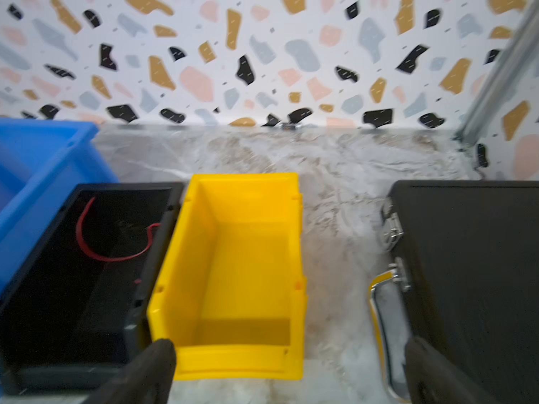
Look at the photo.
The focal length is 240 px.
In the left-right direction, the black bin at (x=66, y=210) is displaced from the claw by 23 centimetres left.
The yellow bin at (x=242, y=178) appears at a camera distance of 27 centimetres.
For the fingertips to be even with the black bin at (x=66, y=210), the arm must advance 16 centimetres.
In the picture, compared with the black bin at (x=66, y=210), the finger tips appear lower.
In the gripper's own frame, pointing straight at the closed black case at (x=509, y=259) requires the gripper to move down.
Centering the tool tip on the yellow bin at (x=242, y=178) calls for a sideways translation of 6 centimetres left.
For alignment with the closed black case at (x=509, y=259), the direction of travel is right.
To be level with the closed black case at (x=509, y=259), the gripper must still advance 12 centimetres.
